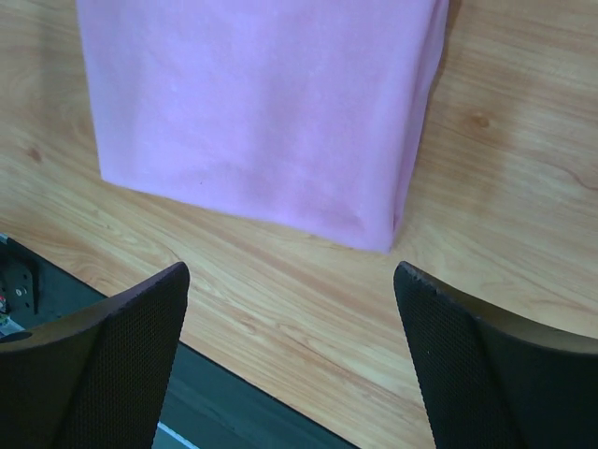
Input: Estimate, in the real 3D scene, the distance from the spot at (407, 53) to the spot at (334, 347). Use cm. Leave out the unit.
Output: 19.9
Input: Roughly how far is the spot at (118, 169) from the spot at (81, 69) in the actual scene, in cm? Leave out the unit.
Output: 8.3
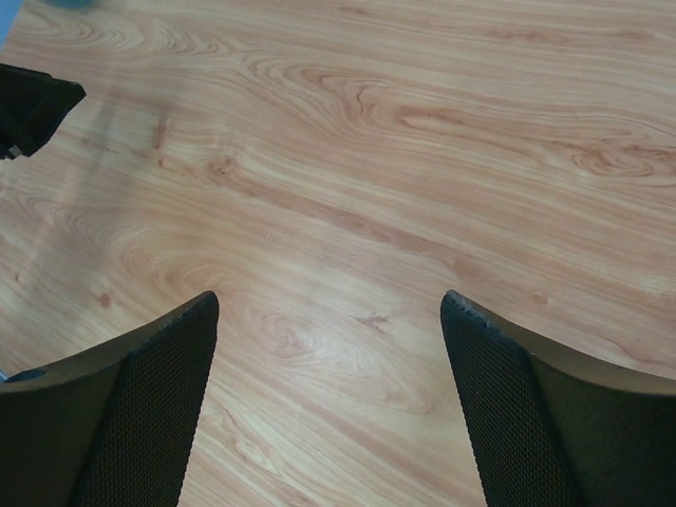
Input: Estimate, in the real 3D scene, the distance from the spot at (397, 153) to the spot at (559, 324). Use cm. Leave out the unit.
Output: 16.4
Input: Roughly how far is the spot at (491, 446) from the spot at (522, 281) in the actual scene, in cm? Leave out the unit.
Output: 18.4
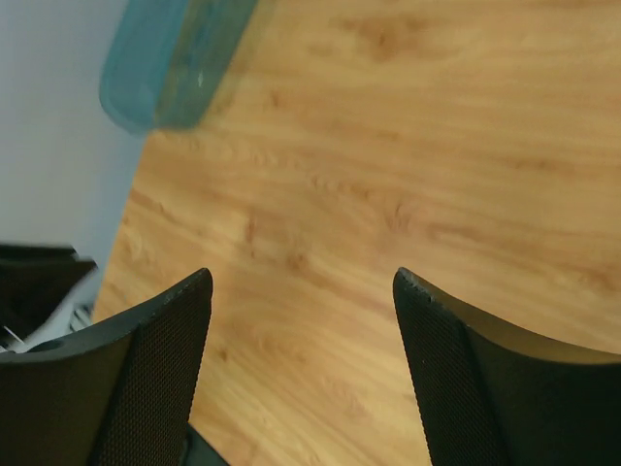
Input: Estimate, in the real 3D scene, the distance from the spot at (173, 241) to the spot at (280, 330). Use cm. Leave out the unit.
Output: 25.2
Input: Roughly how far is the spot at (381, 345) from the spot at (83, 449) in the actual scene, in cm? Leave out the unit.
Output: 34.0
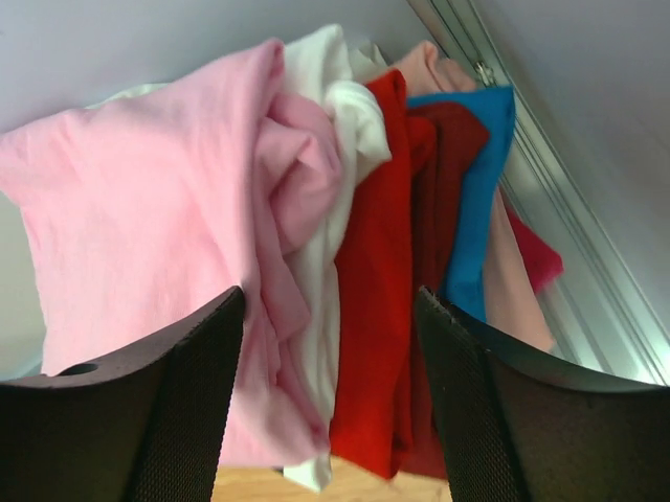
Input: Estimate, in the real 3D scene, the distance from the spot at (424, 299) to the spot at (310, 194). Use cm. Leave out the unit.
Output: 5.5
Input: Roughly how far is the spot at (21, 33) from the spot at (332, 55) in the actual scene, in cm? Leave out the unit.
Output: 16.6
